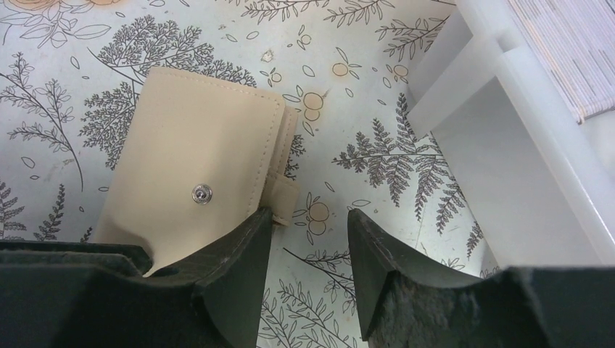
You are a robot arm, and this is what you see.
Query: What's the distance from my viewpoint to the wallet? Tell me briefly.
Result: 13.9cm, roughly.
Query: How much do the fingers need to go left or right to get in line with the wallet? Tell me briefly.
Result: Close to 4.7cm to the left.
